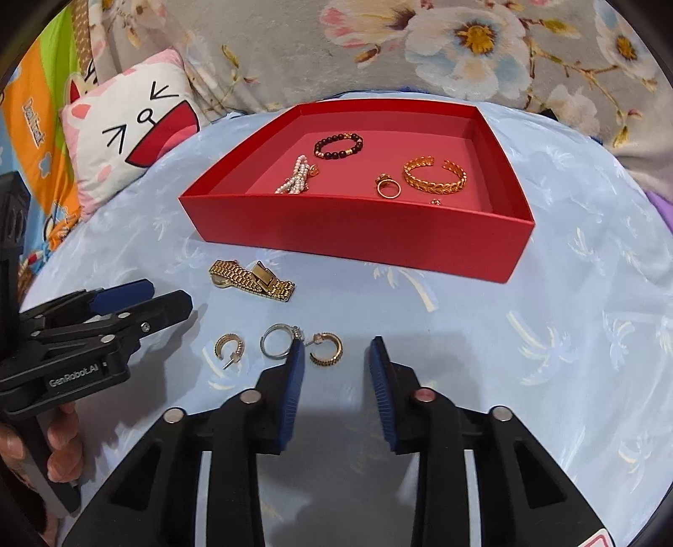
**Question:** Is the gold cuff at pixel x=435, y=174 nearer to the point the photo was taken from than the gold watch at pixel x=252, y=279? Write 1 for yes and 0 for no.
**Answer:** 0

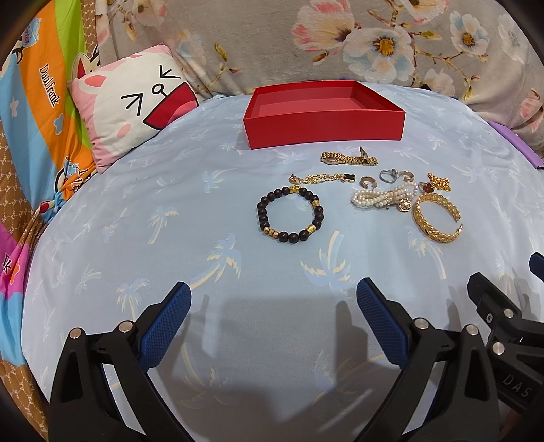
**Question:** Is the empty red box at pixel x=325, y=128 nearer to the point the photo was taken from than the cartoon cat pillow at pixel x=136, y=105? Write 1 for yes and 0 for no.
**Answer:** 1

